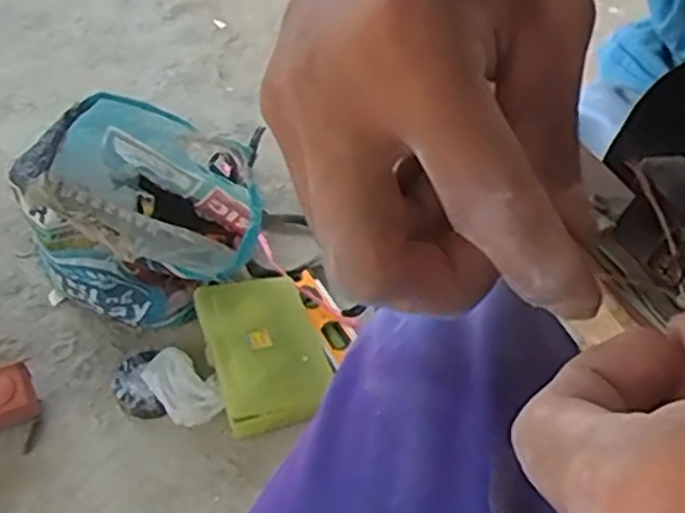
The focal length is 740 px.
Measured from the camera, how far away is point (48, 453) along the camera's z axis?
0.712m

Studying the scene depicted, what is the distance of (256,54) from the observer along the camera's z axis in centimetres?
127.3

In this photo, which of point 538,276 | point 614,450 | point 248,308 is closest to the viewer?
point 614,450

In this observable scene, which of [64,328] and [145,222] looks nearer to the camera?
[145,222]

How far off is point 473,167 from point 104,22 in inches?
52.34

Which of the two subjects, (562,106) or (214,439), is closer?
(562,106)

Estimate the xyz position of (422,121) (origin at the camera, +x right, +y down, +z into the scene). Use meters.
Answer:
(0.017, -0.028, 0.155)

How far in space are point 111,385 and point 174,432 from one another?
0.088m

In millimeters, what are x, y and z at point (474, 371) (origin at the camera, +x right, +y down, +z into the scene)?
(35, 31, 198)

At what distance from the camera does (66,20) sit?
1335mm

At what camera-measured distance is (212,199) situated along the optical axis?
30.14 inches

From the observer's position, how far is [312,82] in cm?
16.5

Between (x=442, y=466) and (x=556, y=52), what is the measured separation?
0.103 meters

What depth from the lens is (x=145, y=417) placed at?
2.423 feet

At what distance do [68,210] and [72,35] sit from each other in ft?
2.553

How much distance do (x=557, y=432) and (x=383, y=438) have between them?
0.220ft

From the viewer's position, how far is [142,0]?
138.9cm

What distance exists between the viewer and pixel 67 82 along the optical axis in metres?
1.170

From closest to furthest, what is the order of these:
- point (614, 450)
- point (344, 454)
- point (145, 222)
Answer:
point (614, 450) < point (344, 454) < point (145, 222)

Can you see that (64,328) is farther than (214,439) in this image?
Yes

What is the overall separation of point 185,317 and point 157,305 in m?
0.045

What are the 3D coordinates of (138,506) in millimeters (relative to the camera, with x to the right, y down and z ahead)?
(-189, 232, 679)

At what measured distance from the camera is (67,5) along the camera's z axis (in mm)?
1369
